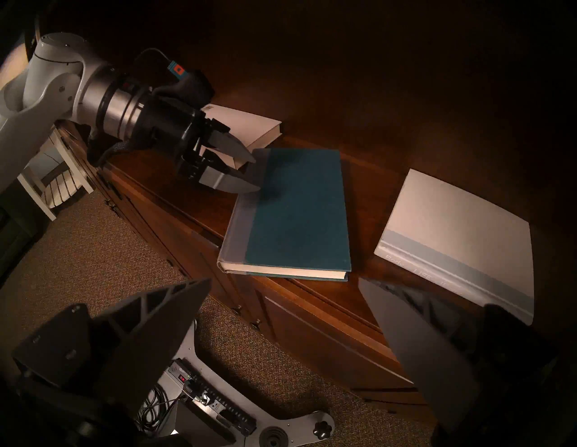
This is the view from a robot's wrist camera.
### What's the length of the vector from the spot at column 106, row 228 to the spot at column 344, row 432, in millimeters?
1734

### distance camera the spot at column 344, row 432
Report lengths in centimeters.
67.8

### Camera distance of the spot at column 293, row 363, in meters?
0.853

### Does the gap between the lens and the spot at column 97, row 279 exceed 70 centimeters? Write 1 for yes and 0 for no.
1

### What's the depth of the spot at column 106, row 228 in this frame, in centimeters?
133.8

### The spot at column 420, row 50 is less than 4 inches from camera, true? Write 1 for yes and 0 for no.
0

